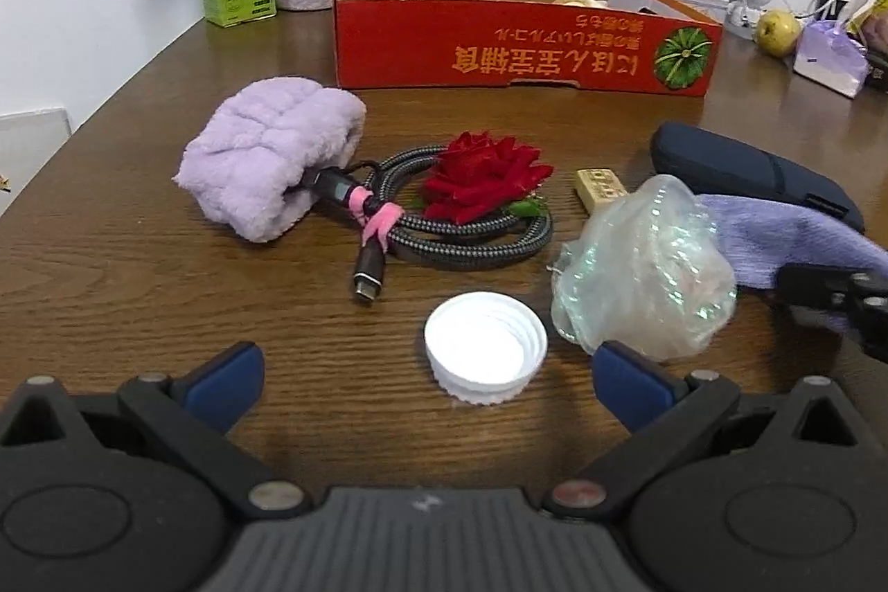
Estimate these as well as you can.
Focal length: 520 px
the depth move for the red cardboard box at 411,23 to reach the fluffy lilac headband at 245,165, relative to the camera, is closer
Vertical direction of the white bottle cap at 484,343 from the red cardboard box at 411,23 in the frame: down
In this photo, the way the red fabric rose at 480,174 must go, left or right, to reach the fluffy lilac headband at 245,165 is left.
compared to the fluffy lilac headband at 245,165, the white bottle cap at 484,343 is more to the right in this shot.
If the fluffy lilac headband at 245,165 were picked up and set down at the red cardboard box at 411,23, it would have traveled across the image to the right.
